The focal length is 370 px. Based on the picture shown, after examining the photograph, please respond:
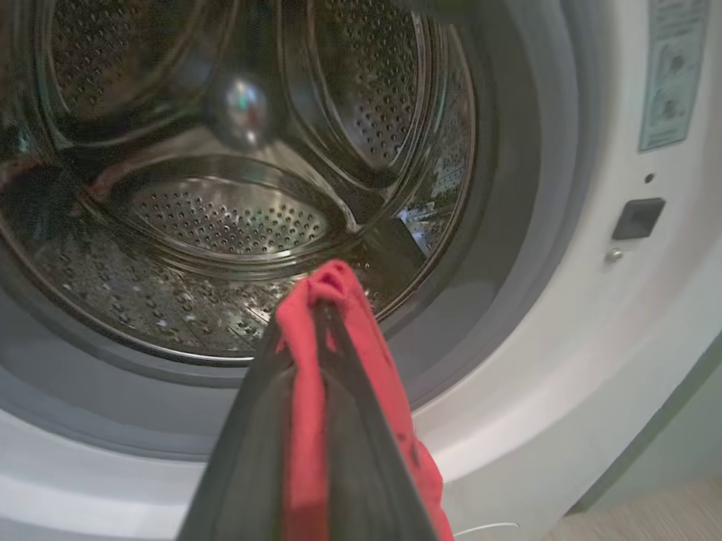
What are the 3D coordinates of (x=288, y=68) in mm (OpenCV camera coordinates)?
(-90, -251, 444)

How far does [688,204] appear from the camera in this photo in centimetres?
20.1

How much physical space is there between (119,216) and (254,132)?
0.22m

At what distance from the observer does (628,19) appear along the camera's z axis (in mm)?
141

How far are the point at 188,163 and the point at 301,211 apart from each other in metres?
0.17

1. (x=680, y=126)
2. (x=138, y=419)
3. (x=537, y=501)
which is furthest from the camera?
(x=537, y=501)

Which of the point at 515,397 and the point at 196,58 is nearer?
the point at 515,397

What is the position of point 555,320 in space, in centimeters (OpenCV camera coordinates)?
(11.9, 3.1, 24.3)

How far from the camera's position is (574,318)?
24.5 cm

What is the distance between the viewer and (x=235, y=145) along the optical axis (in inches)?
19.06

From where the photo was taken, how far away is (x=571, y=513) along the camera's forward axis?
1.808ft

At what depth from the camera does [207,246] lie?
21.37 inches

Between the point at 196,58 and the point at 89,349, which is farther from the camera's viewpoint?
the point at 196,58

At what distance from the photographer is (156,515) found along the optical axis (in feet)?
0.90

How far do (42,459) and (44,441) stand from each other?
22 millimetres

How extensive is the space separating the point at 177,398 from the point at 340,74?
1.354 ft

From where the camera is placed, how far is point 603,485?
17.22 inches

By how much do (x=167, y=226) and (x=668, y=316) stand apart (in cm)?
54.4

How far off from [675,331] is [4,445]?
0.42 m

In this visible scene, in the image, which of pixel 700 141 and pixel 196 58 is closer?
pixel 700 141

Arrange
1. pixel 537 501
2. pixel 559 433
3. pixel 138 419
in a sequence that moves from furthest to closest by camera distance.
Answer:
1. pixel 537 501
2. pixel 559 433
3. pixel 138 419

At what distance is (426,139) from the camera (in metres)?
0.52

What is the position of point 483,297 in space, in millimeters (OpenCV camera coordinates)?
(70, 15, 226)
